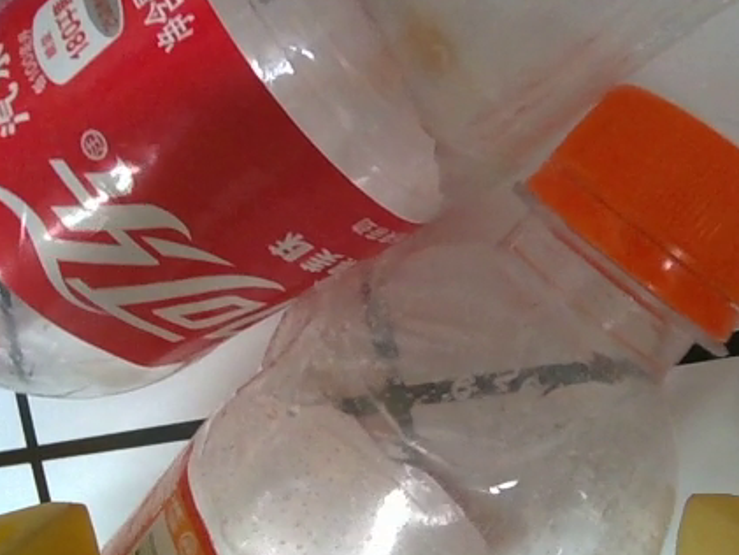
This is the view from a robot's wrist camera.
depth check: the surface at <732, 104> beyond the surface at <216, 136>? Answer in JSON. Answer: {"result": true}
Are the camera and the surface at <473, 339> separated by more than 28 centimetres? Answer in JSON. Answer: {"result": false}
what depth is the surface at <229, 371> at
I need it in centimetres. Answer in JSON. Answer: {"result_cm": 14.6}
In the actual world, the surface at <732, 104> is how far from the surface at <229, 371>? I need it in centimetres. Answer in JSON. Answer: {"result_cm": 10.5}
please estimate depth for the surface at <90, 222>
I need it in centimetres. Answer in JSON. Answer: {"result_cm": 8.1}
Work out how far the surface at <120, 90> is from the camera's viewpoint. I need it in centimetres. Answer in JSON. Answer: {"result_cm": 7.4}
